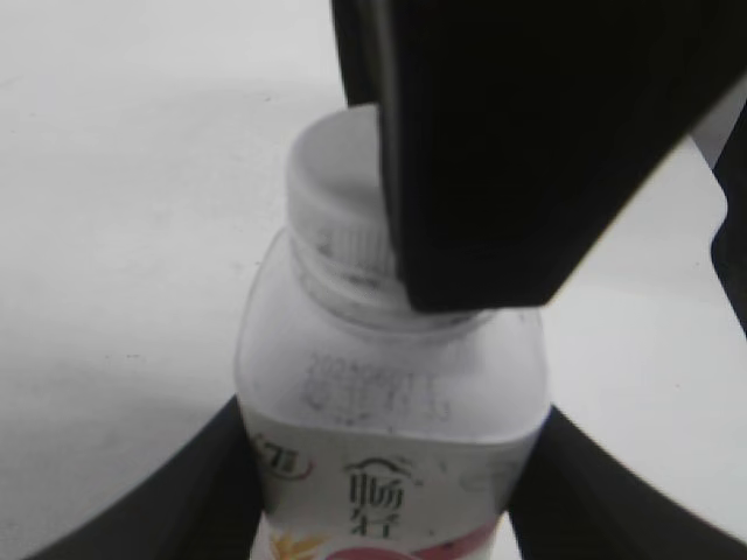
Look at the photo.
What's the move from fingertips to the bottle near (391, 396), per gripper axis? Answer in a sentence. Answer: Using the gripper's own axes, the move from the fingertips to the bottle near (391, 396) is 0 millimetres to the right, 26 millimetres up and 26 millimetres back.
In the left-right direction, how far is the cap near (333, 175) from the fingers? Answer in a sentence. Answer: Seen from the wrist camera, the cap near (333, 175) is offset from the fingertips by 9 millimetres to the left.
For the tool to point directly at the cap near (333, 175), does it move up or down in the camera picture? Answer in a sentence. Answer: In the wrist camera image, pointing straight at the cap near (333, 175) requires the gripper to move up.
